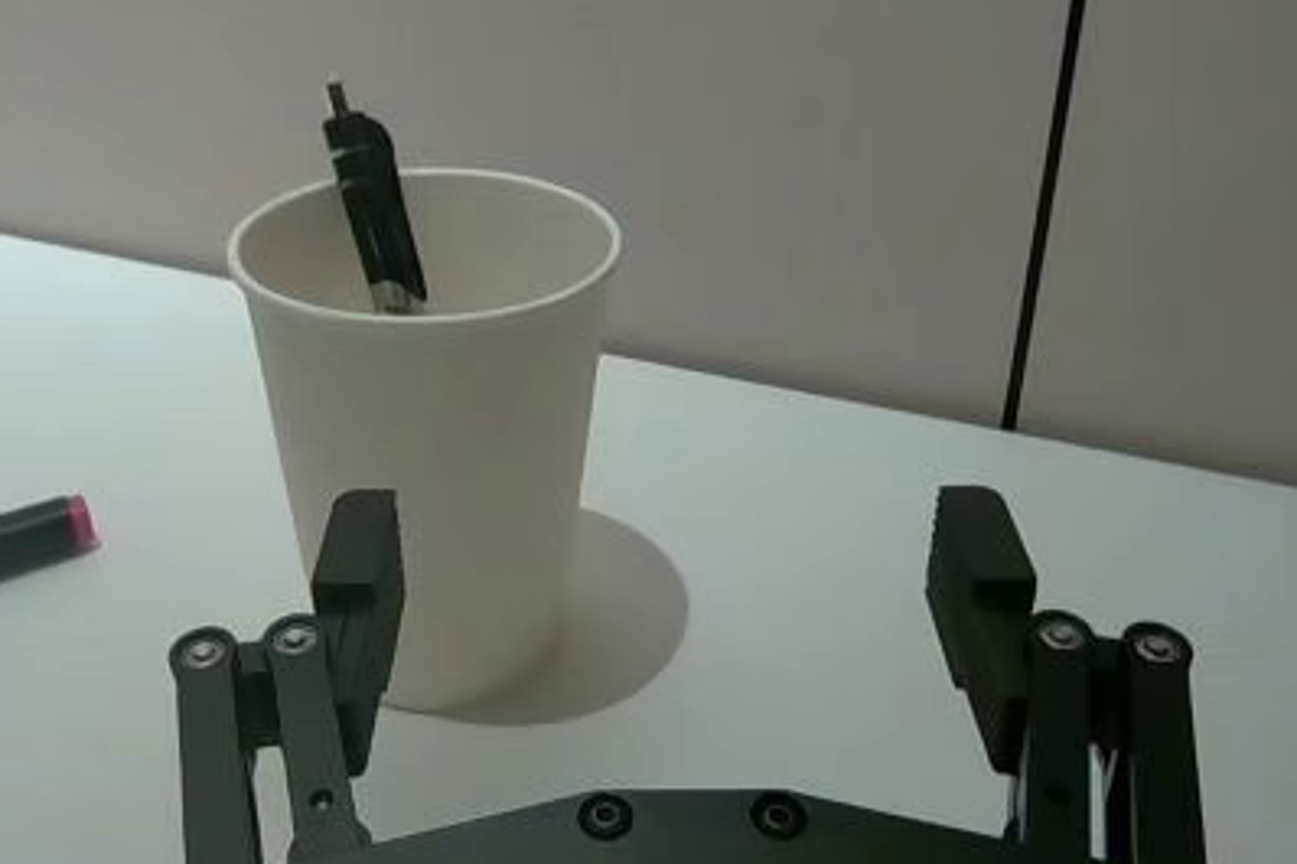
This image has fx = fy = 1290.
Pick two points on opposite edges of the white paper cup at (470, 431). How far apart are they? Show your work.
Physical span ≈ 12.5 cm
Endpoints: (406, 175), (529, 665)
Apparent span = √((529 - 406)² + (665 - 175)²) = 505 px
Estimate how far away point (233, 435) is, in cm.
42.4
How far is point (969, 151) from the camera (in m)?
0.413
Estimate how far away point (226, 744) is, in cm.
13.9
